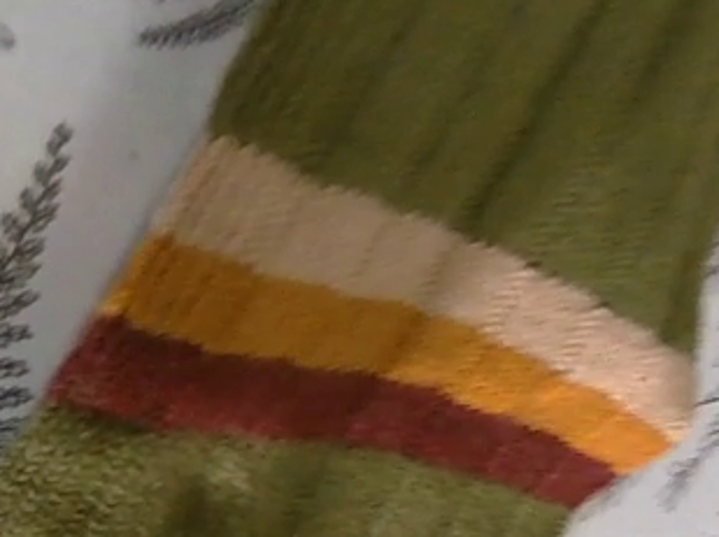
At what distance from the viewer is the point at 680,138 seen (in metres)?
0.119

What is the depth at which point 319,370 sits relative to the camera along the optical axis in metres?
0.100

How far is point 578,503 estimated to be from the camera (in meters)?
0.136

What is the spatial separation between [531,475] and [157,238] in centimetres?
6.7

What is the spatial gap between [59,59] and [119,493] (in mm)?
42

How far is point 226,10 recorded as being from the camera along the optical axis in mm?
87

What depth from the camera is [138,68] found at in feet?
0.274

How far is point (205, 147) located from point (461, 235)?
1.23 inches

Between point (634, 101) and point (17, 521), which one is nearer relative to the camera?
point (17, 521)

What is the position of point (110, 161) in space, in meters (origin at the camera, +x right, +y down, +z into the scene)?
(-0.024, -0.010, 0.085)

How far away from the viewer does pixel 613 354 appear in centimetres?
12.0

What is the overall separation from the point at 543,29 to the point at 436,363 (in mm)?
39

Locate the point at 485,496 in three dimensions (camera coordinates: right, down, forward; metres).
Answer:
(0.017, 0.031, 0.123)

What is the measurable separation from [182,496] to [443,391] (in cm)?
3.5

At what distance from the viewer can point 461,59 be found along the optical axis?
3.88 inches

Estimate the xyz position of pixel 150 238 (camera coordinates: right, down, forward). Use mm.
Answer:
(-21, -3, 88)

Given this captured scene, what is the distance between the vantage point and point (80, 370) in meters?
0.085

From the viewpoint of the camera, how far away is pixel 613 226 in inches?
4.51

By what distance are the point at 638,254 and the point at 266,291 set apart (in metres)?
0.051

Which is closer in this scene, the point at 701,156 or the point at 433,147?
the point at 433,147

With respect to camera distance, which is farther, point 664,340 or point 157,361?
point 664,340
